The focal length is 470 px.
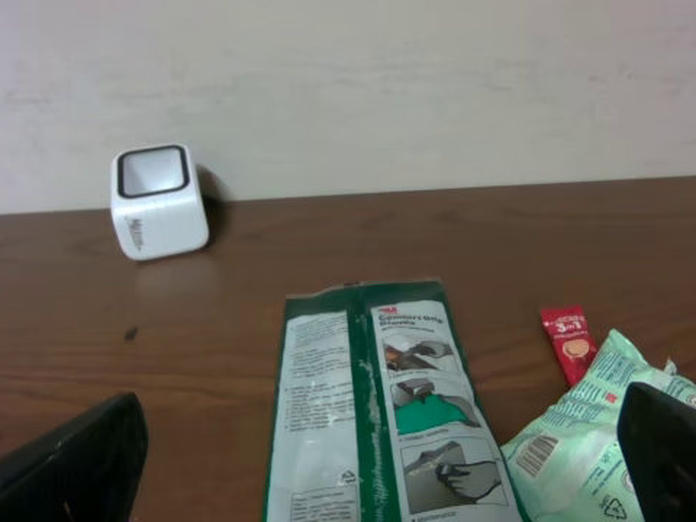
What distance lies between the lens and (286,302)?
1.380 feet

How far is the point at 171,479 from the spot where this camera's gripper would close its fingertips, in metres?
0.232

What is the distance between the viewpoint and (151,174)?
0.511 m

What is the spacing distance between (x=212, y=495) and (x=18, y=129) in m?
0.541

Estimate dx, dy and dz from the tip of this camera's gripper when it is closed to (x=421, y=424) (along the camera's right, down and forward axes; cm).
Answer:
(3.7, 5.9, 17.4)

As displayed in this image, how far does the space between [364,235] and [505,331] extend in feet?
0.661

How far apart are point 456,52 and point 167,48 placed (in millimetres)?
324

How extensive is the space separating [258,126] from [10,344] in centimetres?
33.7

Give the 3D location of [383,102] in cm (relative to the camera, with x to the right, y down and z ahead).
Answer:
(4.3, -18.9, 55.7)

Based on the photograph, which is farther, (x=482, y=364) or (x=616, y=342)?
(x=482, y=364)

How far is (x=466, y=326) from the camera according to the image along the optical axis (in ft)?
1.218

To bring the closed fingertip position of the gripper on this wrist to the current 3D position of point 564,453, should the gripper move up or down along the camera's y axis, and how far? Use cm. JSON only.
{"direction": "down", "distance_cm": 6.9}

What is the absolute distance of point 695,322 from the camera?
35.5 centimetres

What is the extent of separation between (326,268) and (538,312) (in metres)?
0.199

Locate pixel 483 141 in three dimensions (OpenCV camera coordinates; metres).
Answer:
(0.170, -0.150, 0.579)

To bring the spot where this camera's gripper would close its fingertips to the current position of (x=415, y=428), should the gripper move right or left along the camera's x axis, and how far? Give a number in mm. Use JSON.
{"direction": "right", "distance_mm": 34}

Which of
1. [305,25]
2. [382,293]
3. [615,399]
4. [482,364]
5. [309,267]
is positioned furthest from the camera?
[305,25]

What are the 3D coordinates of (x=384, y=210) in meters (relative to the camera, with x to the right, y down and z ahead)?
(0.046, -0.060, 0.566)

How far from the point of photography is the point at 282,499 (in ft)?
0.822

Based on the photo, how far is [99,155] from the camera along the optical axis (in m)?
0.602

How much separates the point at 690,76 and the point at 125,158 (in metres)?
0.659

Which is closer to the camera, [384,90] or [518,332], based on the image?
[518,332]

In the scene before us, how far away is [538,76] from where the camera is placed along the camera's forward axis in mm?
536

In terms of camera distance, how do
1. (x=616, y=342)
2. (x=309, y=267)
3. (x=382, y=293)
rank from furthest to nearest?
1. (x=309, y=267)
2. (x=382, y=293)
3. (x=616, y=342)

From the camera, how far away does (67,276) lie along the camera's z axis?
48.8 centimetres

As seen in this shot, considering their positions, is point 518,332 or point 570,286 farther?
point 570,286

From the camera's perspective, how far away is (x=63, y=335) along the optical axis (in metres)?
0.406
